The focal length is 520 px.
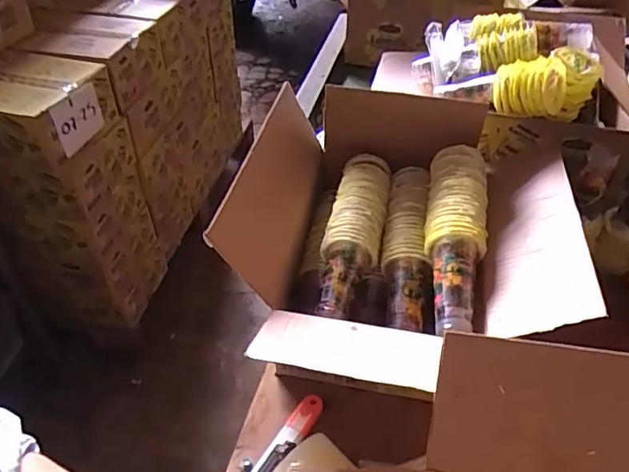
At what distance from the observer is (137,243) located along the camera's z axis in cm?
136.0

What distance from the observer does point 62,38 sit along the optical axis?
1.220 metres

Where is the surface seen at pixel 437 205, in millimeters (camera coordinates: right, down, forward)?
(159, -39, 663)

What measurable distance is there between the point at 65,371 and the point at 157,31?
3.049 feet

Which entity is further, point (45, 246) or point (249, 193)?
point (45, 246)

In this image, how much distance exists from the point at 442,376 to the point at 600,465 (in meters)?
0.148

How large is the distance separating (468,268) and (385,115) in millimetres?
307

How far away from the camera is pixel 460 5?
110.9 cm

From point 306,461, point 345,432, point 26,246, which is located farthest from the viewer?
point 26,246

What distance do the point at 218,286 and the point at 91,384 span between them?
0.459m

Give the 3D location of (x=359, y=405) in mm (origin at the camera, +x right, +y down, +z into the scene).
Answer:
(56, 208, 632)

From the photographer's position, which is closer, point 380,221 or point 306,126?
point 380,221

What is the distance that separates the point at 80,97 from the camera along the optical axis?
1057 mm

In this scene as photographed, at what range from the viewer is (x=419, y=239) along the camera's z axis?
65.7cm

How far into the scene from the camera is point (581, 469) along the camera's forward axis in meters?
0.425

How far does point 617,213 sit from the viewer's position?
0.742 m

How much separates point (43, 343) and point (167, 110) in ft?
2.312

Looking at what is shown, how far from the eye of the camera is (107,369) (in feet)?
4.665

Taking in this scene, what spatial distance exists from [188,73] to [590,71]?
3.806ft

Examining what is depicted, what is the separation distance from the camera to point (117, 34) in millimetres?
1231

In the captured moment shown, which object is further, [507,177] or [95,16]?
[95,16]

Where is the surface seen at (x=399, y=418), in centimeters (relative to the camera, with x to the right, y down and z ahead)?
(10.3, 22.0, 62.2)

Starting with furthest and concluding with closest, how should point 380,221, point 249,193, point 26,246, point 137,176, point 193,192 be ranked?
1. point 193,192
2. point 137,176
3. point 26,246
4. point 249,193
5. point 380,221
